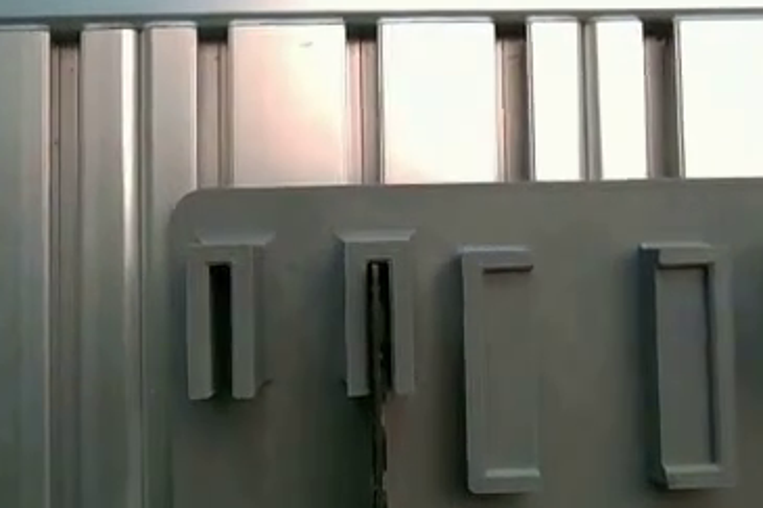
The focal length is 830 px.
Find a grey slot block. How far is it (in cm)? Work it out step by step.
Location: (684, 276)
Endpoints: (685, 242), (692, 489)
Size in the image = √((692 - 685)² + (489 - 242)²) = 247 px
Actual size ≈ 5.9 cm
Depth = focal length × actual size / size in the image = 830 × 5.9 / 247 = 19.8 cm
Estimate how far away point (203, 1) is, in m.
0.219
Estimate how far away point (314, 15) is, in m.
0.219
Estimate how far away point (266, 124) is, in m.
0.218
